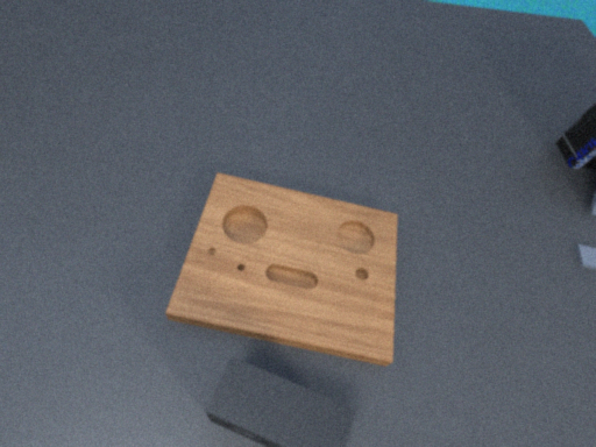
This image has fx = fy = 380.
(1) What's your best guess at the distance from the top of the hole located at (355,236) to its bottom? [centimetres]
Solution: 0.6 cm.
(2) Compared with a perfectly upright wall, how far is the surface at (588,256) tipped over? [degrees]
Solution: 89°.
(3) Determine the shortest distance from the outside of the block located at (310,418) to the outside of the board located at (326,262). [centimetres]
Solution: 2.4 cm.
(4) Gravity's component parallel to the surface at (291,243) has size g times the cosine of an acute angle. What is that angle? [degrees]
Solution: 90°.
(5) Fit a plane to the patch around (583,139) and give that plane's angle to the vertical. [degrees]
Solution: 0°.
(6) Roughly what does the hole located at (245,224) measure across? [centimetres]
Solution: 3.2 cm.
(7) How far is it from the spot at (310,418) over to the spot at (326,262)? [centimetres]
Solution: 10.9 cm.
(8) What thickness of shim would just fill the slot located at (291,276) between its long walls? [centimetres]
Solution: 1.3 cm.
